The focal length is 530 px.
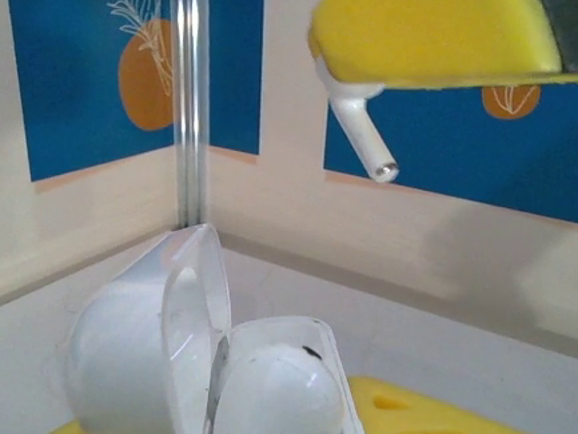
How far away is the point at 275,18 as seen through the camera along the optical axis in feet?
2.361

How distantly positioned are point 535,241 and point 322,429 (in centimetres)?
62.1

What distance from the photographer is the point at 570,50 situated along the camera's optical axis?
71 mm

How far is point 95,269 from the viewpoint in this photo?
2.296 ft

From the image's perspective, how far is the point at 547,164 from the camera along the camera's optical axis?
1.936 feet

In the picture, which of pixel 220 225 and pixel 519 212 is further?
pixel 220 225

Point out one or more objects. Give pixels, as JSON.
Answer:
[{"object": "stem", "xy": [365, 140]}]

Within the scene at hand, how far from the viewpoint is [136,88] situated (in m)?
0.744

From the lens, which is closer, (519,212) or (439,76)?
(439,76)

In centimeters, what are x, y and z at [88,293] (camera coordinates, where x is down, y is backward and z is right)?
(9.4, -64.3, -24.7)

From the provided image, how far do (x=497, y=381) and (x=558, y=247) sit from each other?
0.186m

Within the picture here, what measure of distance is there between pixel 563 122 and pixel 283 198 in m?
0.390

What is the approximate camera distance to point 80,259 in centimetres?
72.7

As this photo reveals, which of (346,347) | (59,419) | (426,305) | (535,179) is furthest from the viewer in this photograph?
(426,305)

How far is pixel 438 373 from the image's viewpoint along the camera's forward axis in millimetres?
533

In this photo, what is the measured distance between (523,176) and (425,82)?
583mm

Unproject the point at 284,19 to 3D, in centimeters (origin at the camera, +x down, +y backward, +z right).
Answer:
(-27.2, -71.5, -0.6)

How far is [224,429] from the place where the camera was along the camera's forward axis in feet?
0.235
